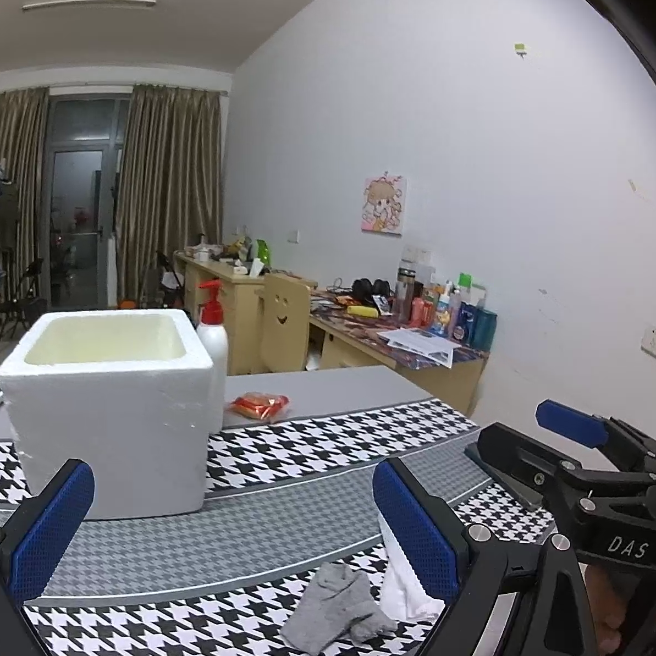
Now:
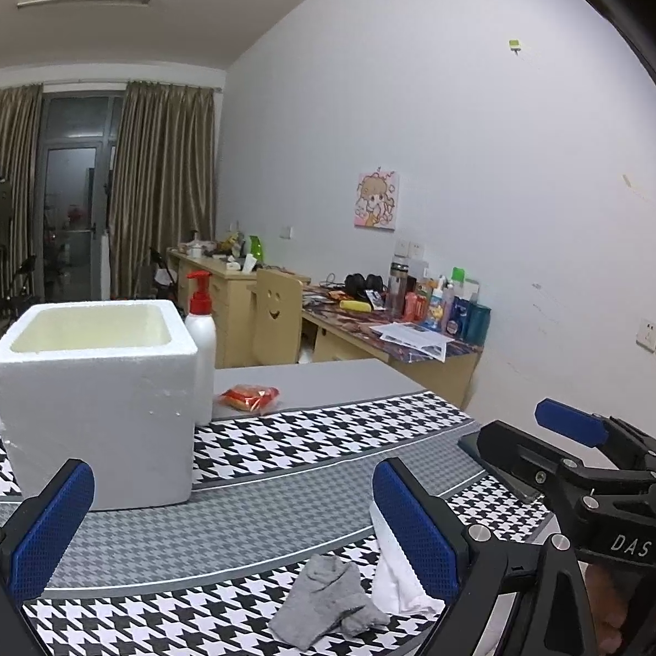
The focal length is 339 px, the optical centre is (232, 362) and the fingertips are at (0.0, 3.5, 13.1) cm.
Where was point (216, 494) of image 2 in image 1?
[228, 502]
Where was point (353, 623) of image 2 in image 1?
[362, 629]
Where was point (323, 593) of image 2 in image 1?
[333, 600]
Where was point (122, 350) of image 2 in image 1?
[138, 363]
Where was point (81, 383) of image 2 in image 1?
[96, 396]
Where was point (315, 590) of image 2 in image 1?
[325, 597]
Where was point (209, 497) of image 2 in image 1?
[221, 506]
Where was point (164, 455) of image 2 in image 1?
[174, 464]
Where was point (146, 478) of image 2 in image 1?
[157, 488]
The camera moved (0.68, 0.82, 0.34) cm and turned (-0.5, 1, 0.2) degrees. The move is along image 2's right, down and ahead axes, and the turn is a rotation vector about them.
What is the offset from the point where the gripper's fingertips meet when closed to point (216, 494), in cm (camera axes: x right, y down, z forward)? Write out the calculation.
In image 1: (228, 502)
Lens distortion: small
With the camera's turn undone = (228, 502) rotated by (0.5, -1, -0.2) degrees = (223, 499)
Disparity in x = 223 - 216 = 7 px, too small to triangulate
Depth by eye ~ 33.0 cm
Right of the camera ~ -1.6 cm
Down from the camera ~ 13.6 cm
Offset = (right, down, depth) - fingertips = (-1.6, 13.6, 33.0) - (0.0, 3.5, 13.1) = (-1.6, 10.1, 19.9) cm
If I closed now, would that point be between the fingertips? no
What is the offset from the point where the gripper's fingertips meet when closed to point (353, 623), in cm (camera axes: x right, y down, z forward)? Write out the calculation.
In image 1: (362, 629)
Lens distortion: too large to triangulate
Depth by eye ~ 17.3 cm
Right of the camera ~ 8.4 cm
Down from the camera ~ 18.2 cm
Offset = (right, down, depth) - fingertips = (8.4, 18.2, 17.3) - (0.0, 3.5, 13.1) = (8.4, 14.7, 4.2) cm
If I closed now, would that point be between the fingertips? no
